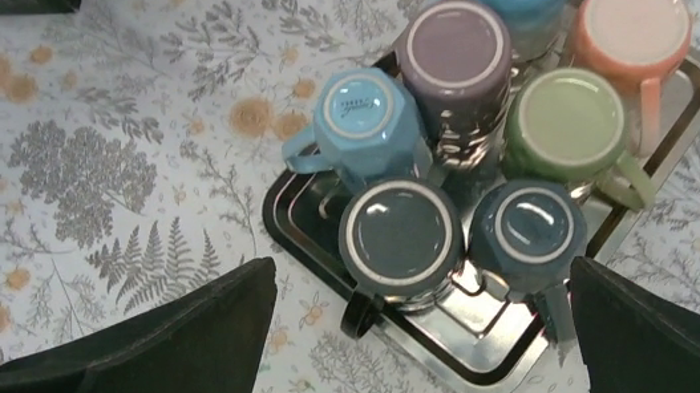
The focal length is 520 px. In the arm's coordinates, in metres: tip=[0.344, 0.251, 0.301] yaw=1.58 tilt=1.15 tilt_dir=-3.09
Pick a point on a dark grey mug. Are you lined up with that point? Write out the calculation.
Dark grey mug: at (400, 227)
Where the gripper would land if lowered straight down: (455, 321)
Offset right in the picture ≈ -0.032 m
Offset up in the picture ≈ 0.056 m
Picture right, in the arm's axes = (cos(yaw), sin(yaw)) = (cos(1.58), sin(1.58)) = (-0.009, 1.000)
Picture up, in the arm's axes = (-sin(yaw), cos(yaw)) = (-1.000, -0.009)
Move = offset right · picture right + offset up · picture up = -0.032 · (-0.009, 1.000) + 0.056 · (-1.000, -0.009) = (-0.056, -0.033) m
Goal = tip + move = (0.344, 0.251) + (-0.056, -0.033) = (0.288, 0.218) m
Length of the move = √((-0.056)² + (-0.033)²) = 0.065 m
Lined up (within 0.02 m)? 0.065 ≥ 0.02, so no
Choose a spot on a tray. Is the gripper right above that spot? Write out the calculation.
Tray: at (480, 344)
Where the gripper would land if lowered straight down: (455, 321)
Offset right in the picture ≈ 0.020 m
Offset up in the picture ≈ -0.018 m
Picture right, in the arm's axes = (cos(yaw), sin(yaw)) = (cos(1.58), sin(1.58)) = (-0.009, 1.000)
Picture up, in the arm's axes = (-sin(yaw), cos(yaw)) = (-1.000, -0.009)
Move = offset right · picture right + offset up · picture up = 0.020 · (-0.009, 1.000) + (-0.018) · (-1.000, -0.009) = (0.018, 0.020) m
Goal = tip + move = (0.344, 0.251) + (0.018, 0.020) = (0.362, 0.271) m
Length of the move = √(0.018² + 0.020²) = 0.027 m
Lined up (within 0.02 m)? 0.027 ≥ 0.02, so no
